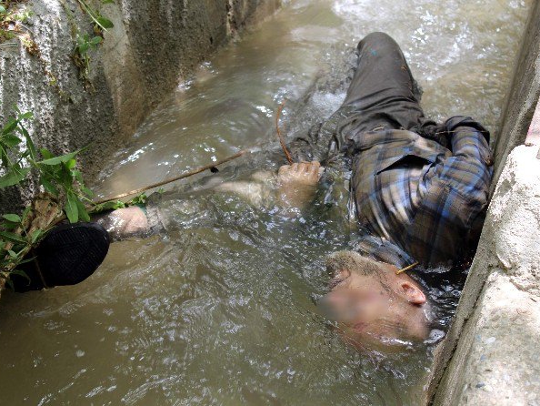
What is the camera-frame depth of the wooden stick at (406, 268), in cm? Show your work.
Edge pixels: (395, 273), (417, 264)
Actual size across the view ~ 10.8 cm
Size in pixels = sqrt((417 - 395)**2 + (273 - 264)**2) = 24 px
Focal length ~ 500 px
Distance = focal length * actual size / size in pixels = 500 * 10.8 / 24 = 225.0 cm
